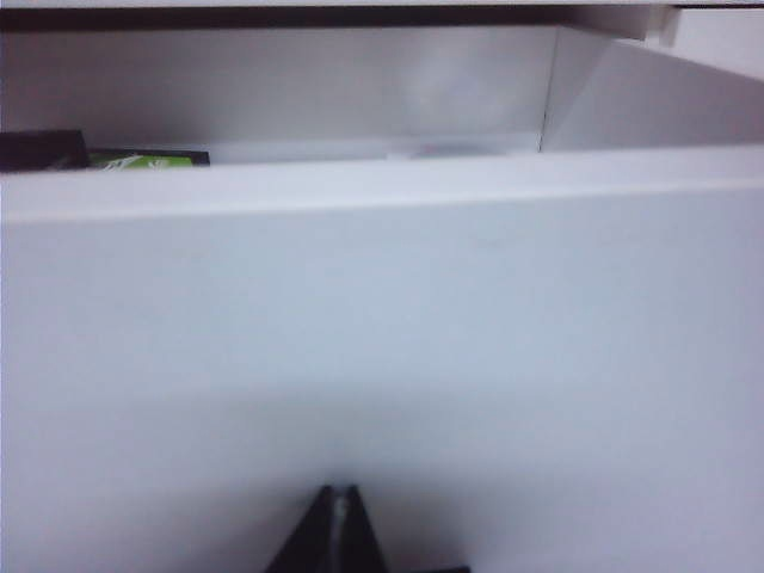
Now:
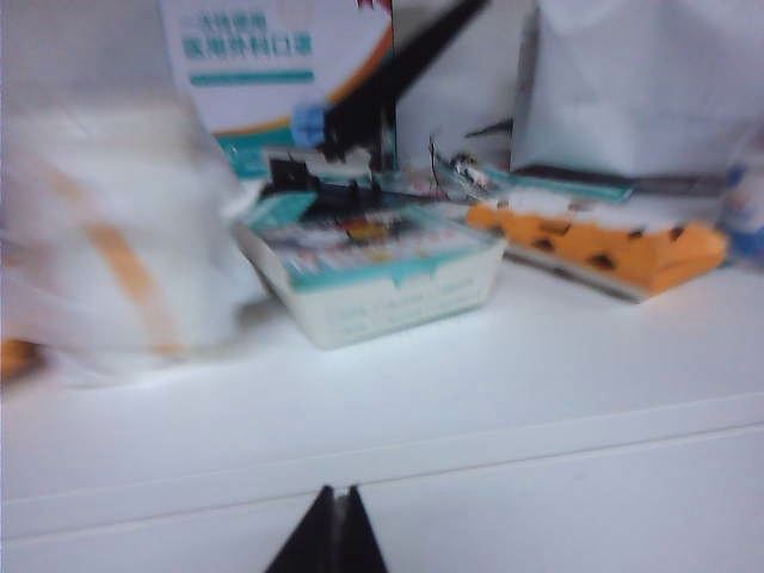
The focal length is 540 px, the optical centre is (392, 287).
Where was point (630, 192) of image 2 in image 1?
out of view
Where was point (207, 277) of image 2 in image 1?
out of view
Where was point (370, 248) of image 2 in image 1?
out of view
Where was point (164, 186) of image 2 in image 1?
out of view
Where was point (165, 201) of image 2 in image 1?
out of view
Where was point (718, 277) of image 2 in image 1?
out of view
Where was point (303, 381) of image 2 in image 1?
out of view
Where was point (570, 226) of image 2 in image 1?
out of view
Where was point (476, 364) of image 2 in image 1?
out of view
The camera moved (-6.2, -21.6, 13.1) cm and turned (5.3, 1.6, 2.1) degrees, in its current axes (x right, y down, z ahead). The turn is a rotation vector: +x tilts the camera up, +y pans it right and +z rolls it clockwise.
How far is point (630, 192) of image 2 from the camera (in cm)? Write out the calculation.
Same point in image 1: out of view, so can't triangulate
Estimated depth ≈ 51.0 cm
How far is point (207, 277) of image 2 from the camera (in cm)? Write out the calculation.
Same point in image 1: out of view, so can't triangulate
Estimated depth ≈ 26.4 cm
